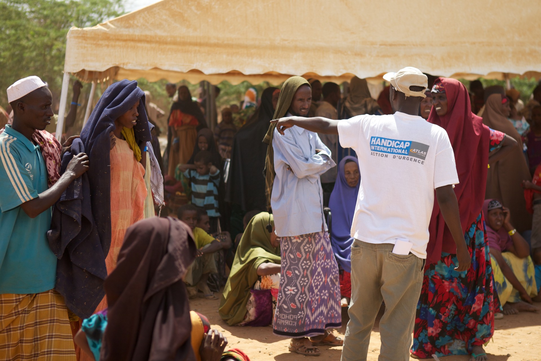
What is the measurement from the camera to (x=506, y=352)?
15.0 ft

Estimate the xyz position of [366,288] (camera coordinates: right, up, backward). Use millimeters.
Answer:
(548, -619, -2984)

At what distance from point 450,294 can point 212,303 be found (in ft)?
9.56

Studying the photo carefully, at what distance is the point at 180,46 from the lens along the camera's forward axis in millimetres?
5977

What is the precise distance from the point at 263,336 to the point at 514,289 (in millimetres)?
2893

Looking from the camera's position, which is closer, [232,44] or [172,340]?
[172,340]

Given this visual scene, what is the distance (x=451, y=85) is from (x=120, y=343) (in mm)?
3167

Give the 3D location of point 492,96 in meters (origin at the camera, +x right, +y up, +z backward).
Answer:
(2.90, 1.09, -6.80)

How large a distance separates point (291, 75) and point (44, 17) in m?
8.89

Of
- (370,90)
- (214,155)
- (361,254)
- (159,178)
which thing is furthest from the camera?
(370,90)

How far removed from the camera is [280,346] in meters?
4.76

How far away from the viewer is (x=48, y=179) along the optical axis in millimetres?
3172

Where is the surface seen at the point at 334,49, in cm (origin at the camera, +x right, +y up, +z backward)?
(77, 157, -622)

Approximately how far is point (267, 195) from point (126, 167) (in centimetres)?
152

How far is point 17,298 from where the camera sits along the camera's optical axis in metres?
2.99

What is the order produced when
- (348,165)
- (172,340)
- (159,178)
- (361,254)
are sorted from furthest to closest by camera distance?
(348,165) → (159,178) → (361,254) → (172,340)

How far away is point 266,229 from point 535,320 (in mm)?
2944

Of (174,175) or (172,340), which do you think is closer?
(172,340)

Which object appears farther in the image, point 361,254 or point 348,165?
point 348,165

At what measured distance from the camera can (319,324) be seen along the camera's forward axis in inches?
174

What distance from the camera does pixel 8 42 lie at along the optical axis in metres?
12.5

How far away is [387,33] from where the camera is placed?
6.44 m

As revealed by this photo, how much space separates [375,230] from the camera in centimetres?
290
